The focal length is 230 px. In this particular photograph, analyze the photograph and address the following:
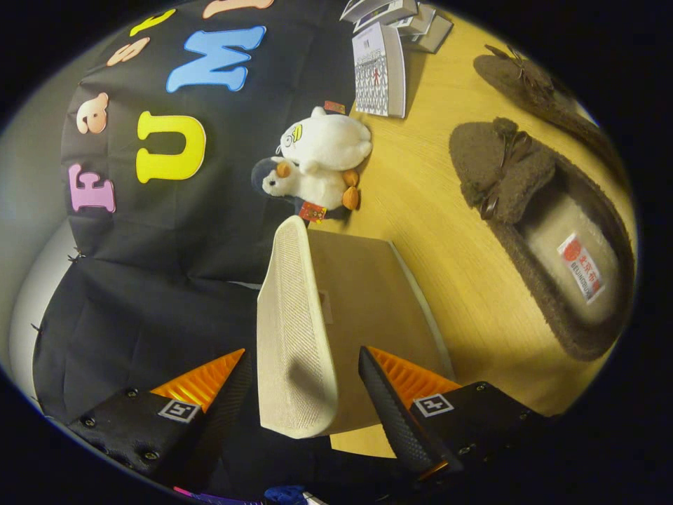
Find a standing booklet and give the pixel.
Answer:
(379,71)

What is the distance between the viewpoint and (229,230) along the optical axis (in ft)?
2.889

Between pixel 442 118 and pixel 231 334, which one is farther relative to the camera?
pixel 231 334

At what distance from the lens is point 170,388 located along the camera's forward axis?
7.1 cm

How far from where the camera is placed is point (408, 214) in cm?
33.6

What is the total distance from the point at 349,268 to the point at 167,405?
0.746 ft

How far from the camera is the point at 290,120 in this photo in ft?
2.102

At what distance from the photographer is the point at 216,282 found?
0.982 metres

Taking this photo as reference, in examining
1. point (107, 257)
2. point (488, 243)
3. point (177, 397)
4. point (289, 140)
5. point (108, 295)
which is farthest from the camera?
point (107, 257)

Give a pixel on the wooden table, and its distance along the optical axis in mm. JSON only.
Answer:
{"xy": [430, 211], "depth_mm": 293}

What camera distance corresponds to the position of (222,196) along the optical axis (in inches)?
30.59

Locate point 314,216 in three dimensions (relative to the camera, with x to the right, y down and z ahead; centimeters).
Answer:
(-4.4, -8.6, 46.8)

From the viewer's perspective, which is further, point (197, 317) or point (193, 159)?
point (197, 317)

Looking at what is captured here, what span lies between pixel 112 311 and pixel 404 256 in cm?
112.7

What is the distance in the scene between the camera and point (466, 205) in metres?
0.233

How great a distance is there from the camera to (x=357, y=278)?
0.834 ft

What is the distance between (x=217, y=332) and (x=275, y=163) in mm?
777

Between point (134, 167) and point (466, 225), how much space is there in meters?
1.057

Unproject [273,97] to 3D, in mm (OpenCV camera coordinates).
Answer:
(-178, -586, 564)
